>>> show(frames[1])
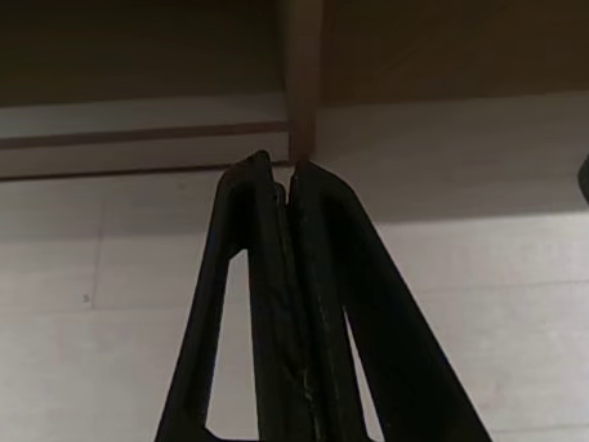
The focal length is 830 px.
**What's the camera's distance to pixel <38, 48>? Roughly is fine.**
1252 mm from the camera.

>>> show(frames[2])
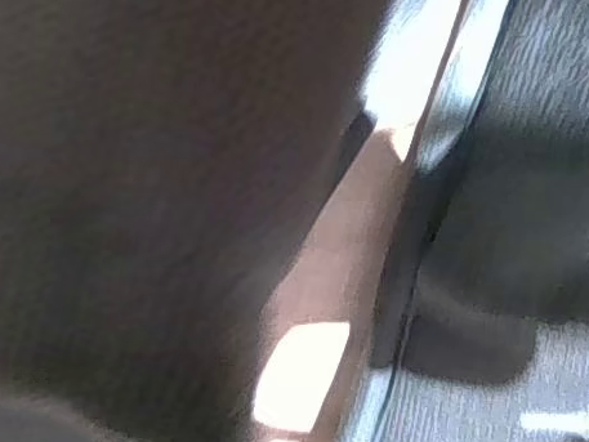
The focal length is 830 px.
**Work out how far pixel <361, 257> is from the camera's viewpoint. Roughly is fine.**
Looks like 131 mm.

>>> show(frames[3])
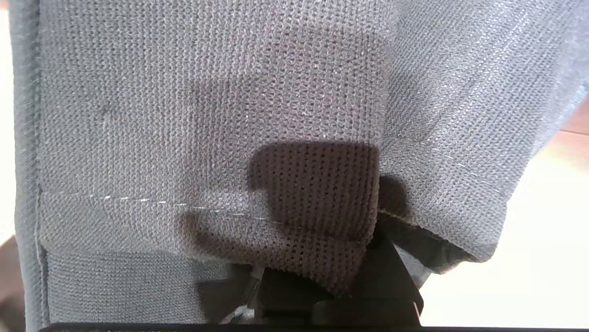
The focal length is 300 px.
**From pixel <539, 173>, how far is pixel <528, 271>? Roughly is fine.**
It comes to 158 mm.

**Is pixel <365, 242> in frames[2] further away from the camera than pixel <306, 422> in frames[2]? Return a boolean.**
false

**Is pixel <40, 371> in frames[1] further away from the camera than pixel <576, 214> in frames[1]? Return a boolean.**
false

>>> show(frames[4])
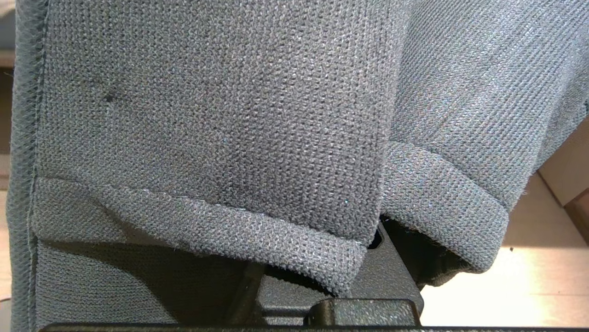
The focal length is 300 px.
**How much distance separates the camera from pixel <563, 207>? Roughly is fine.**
It's about 867 mm away.

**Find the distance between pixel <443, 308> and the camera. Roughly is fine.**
That's 683 mm.

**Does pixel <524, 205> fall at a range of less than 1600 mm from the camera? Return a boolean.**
true

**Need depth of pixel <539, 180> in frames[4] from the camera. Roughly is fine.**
About 931 mm.

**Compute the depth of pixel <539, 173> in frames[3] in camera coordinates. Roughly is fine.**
Looks like 468 mm.

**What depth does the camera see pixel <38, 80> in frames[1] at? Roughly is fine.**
Maybe 1189 mm.

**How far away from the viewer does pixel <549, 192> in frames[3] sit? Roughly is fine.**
I'd say 465 mm.

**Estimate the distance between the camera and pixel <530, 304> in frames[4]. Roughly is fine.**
Roughly 691 mm.

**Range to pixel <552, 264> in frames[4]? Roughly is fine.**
Its depth is about 754 mm.

